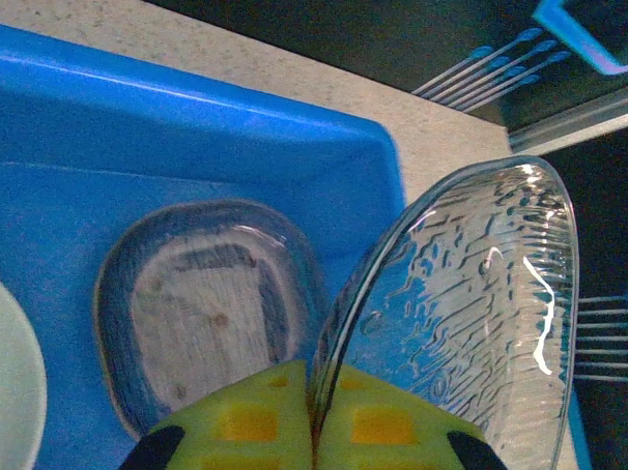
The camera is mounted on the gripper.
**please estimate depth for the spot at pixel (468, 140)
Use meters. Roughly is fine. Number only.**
0.53

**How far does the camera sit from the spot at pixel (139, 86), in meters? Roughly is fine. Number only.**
0.15

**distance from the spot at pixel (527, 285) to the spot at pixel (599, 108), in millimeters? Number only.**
530

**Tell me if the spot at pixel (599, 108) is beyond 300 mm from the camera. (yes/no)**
yes

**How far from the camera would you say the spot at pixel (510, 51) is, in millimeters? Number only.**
406

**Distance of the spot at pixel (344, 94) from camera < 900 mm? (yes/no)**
yes

